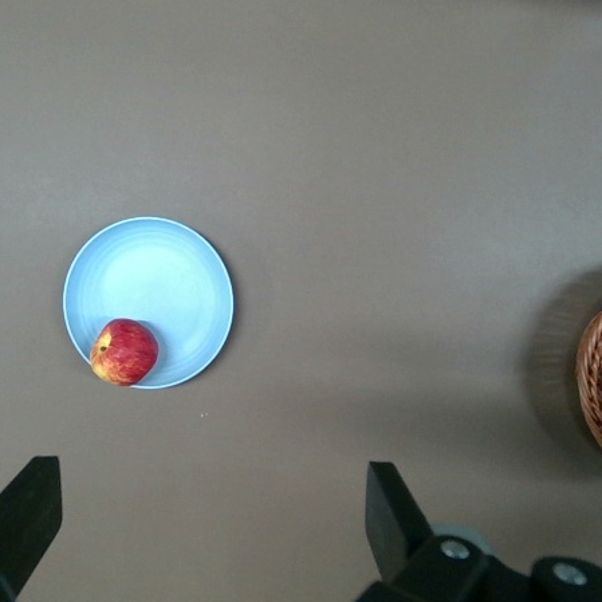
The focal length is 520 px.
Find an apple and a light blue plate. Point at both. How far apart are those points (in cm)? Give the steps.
Apple: at (125, 353), depth ≈ 56.7 cm
Light blue plate: at (149, 270), depth ≈ 61.5 cm
Gap in the image plane ≈ 9.5 cm
Depth gap = 61.5 − 56.7 = 4.8 cm
Straight-line distance = √(gap in the image plane² + depth gap²) = √(9.5² + 4.8²) = 10.6 cm
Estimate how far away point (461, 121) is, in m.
0.60
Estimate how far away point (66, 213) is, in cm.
62.4
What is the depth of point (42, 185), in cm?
62.4
